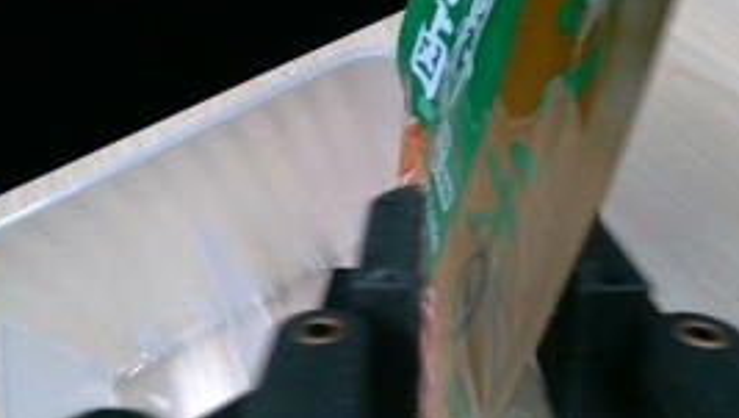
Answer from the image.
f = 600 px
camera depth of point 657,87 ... 0.29 meters
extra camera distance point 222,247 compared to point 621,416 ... 0.17 meters
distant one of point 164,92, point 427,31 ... point 164,92
